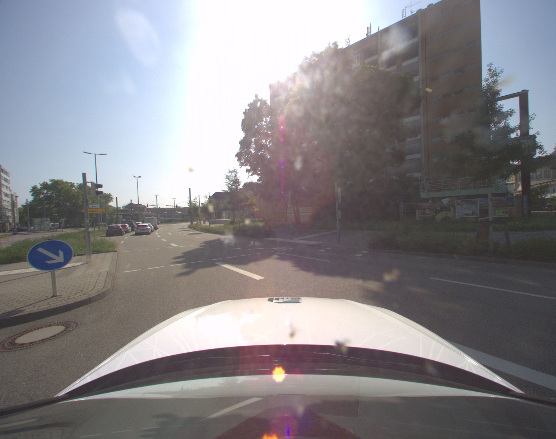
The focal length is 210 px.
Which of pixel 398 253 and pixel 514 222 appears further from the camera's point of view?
pixel 514 222

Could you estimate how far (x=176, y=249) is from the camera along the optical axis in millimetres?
11831

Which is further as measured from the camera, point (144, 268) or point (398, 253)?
point (398, 253)

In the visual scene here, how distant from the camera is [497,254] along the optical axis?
6806 millimetres

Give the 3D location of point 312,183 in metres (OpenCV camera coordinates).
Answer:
(3.12, -3.49, 21.26)

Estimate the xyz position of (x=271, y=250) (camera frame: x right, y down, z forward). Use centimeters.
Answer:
(-51, 158, 1037)

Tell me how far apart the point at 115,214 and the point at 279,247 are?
25.9 feet

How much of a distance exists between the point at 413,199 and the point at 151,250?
25.0 meters

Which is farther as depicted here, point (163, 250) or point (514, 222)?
point (514, 222)

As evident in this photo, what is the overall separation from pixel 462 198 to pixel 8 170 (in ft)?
71.8

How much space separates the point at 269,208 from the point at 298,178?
23887 mm

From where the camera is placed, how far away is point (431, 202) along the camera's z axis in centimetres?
1565

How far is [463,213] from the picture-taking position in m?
14.4

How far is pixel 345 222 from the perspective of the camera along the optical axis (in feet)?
80.3

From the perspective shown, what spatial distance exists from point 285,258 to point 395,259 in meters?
3.89

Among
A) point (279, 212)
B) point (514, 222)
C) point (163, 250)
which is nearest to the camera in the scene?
point (163, 250)

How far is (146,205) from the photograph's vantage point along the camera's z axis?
5330 cm

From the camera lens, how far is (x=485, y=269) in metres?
5.71

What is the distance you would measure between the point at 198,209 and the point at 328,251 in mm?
31915

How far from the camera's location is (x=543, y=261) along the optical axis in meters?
5.80

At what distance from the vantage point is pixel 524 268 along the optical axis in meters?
5.64

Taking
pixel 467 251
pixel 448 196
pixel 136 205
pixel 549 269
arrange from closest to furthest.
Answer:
pixel 549 269, pixel 467 251, pixel 448 196, pixel 136 205

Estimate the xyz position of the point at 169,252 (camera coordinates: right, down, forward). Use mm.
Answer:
(-5844, 1758, 10793)
